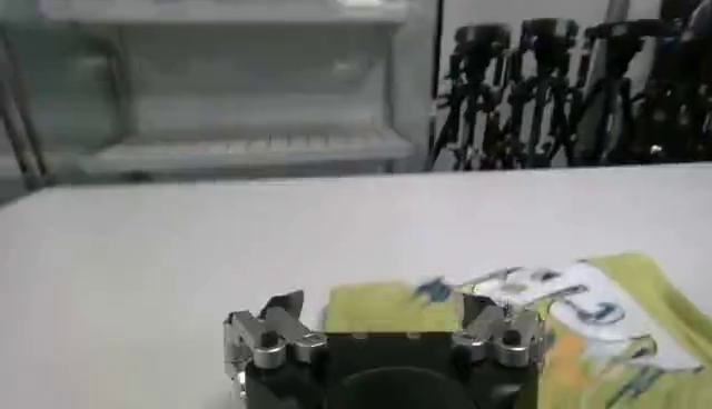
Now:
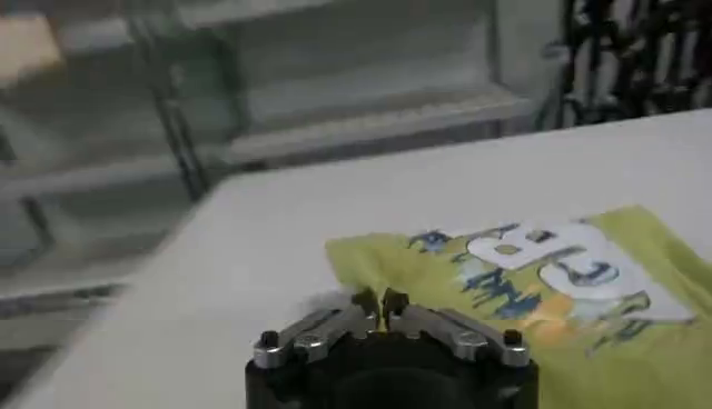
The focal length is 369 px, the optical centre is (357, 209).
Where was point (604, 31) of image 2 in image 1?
[480, 92]
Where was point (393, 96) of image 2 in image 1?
[291, 124]
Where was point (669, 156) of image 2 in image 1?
[468, 207]
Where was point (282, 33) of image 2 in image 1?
[178, 47]
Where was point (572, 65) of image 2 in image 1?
[456, 117]
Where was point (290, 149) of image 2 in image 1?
[165, 166]
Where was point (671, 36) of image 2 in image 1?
[532, 104]
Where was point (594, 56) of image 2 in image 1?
[471, 112]
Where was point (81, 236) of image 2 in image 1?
out of view
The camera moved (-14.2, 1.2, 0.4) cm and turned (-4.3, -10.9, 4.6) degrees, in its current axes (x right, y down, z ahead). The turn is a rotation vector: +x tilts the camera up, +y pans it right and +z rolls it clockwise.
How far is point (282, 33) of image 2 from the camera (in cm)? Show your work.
Match in image 1: (178, 47)
Lens distortion: small
Corrected for the turn = (178, 47) rotated by (4.3, 10.9, -4.6) degrees = (241, 38)
Shift in x = 241 - 282 = -41 px
Pixels from centre = 241 - 357 = -116 px
Depth = (focal length * move right - pixels from centre * move ahead) / shift = (369 * (-14.2) - (-116) * 0.4) / (-41) = (-5239.8 - (-46.4)) / (-41) = -5193.4 / (-41) = 126.7 cm
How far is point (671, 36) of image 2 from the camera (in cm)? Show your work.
Match in image 1: (532, 104)
Lens distortion: small
Corrected for the turn = (532, 104) rotated by (4.3, 10.9, -4.6) degrees = (622, 39)
Shift in x = 622 - 671 = -49 px
Pixels from centre = 622 - 357 = 265 px
Depth = (focal length * move right - pixels from centre * move ahead) / shift = (369 * (-14.2) - 265 * 0.4) / (-49) = (-5239.8 - 106) / (-49) = -5345.8 / (-49) = 109.1 cm
